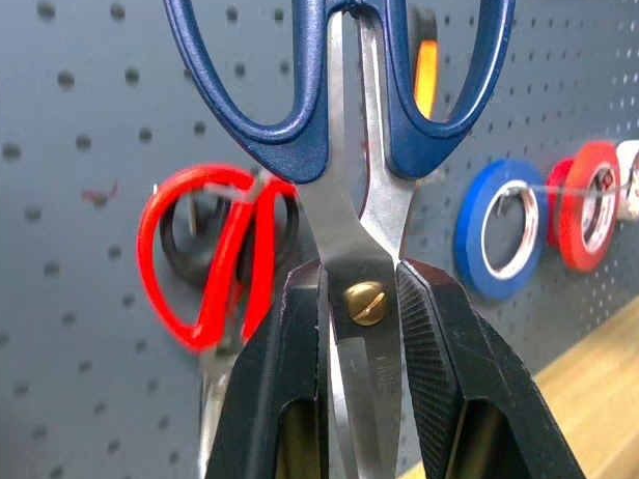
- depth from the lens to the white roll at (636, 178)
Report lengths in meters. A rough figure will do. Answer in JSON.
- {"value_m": 0.42}
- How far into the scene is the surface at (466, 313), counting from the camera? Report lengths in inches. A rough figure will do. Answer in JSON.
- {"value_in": 3}
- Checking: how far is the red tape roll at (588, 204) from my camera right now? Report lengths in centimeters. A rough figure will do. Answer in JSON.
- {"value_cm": 37}
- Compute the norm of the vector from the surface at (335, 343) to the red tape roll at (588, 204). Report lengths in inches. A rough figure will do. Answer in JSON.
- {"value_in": 14}
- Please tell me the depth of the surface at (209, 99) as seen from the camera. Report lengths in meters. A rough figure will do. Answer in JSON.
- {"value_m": 0.08}
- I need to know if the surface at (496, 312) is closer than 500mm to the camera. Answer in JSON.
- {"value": true}
